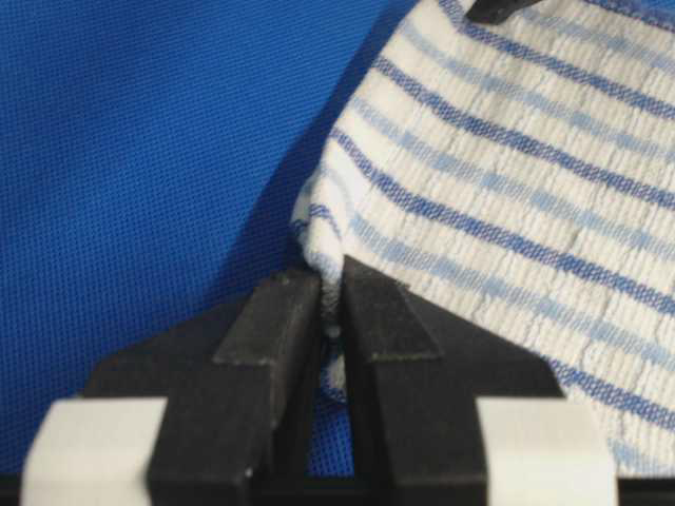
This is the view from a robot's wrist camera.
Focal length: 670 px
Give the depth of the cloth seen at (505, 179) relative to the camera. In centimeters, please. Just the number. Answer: 17.3
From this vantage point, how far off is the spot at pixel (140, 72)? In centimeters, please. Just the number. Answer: 18.5
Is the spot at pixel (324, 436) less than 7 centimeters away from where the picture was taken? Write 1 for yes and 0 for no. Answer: 0
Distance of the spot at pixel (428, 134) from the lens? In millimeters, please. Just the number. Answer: 179
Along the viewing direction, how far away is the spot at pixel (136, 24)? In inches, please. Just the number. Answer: 7.5
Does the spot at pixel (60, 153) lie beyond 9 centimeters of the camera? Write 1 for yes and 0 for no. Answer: 1
